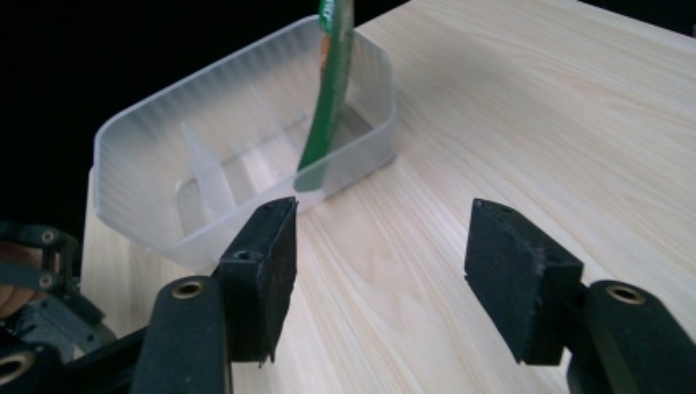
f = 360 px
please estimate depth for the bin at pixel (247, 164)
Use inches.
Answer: Maybe 14.8 in.
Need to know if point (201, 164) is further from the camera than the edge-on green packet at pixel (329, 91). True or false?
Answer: True.
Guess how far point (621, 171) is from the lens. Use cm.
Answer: It's 26.1 cm away.
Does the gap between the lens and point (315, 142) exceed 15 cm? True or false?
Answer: True.
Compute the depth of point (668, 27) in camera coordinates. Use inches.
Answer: It's about 14.4 in away.
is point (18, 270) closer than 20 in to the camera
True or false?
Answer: True.
